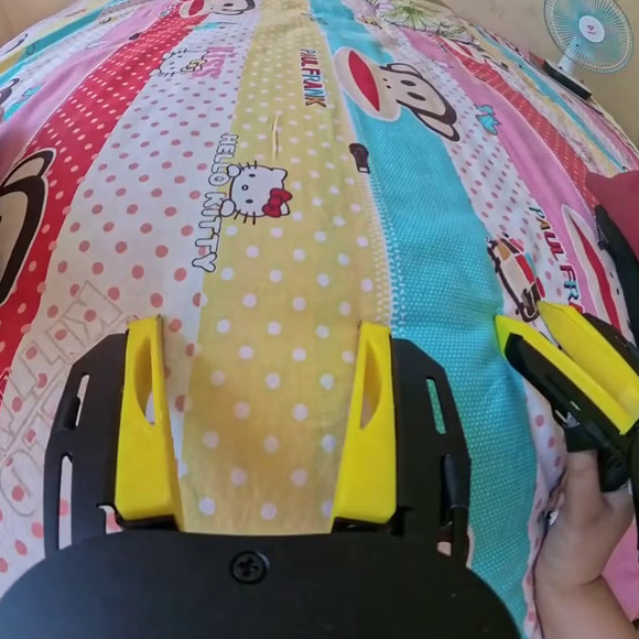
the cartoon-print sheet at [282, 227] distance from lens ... 18.0 centimeters
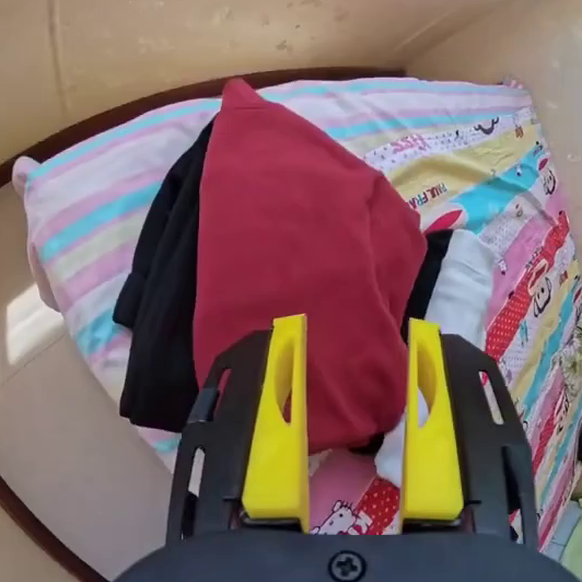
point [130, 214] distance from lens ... 29.6 centimeters
